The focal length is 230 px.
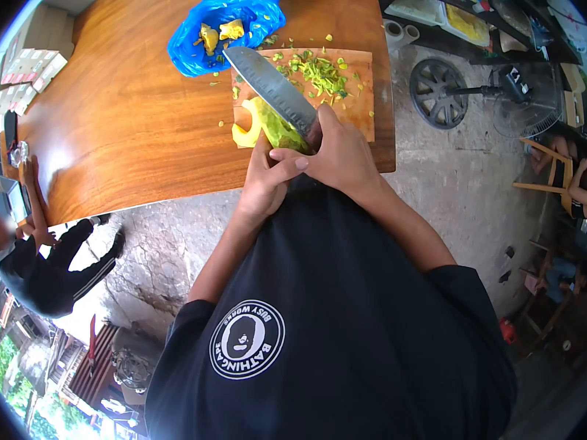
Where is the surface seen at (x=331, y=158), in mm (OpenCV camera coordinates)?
(48, -77, 275)

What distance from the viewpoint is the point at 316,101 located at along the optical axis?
0.506 meters

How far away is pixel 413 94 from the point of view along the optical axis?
1149 millimetres

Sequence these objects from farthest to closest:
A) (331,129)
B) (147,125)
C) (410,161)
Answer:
(410,161) > (147,125) > (331,129)

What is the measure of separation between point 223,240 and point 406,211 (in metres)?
0.274

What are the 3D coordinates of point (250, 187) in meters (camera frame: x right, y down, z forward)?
(-0.054, -0.040, 0.279)

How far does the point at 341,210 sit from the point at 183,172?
0.494 meters

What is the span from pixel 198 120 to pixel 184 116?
46 millimetres

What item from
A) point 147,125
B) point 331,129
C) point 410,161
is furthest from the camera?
point 410,161

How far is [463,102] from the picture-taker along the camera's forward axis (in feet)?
3.768

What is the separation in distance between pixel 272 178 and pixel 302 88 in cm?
35.7

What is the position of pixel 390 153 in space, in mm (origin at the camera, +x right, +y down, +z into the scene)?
(280, -193, 590)

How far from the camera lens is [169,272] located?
5.695 ft

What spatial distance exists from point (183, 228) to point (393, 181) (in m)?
1.545

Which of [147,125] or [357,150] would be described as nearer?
[357,150]

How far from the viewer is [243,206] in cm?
29.7

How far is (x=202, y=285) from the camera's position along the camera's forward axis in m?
0.331

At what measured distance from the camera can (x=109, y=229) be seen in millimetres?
1559

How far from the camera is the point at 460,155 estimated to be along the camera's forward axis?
1.332 meters

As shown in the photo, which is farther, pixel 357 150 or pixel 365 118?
pixel 365 118

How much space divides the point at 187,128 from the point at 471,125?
187.7 cm

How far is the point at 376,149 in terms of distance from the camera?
59.0 cm
